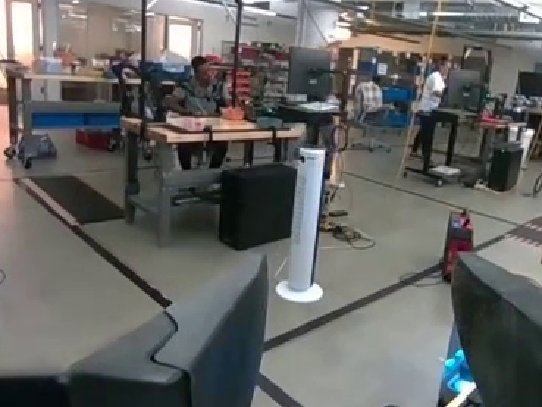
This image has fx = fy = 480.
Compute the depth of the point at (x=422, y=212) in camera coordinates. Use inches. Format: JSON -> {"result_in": 192.7}
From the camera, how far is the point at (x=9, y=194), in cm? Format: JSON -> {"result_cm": 447.3}
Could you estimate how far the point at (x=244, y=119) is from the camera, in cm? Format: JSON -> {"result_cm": 387.7}
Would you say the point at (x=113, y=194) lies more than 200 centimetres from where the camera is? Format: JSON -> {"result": true}
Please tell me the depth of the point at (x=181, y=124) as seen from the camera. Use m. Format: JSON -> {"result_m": 3.464}
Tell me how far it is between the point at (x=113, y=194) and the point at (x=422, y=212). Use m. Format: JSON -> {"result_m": 3.086}
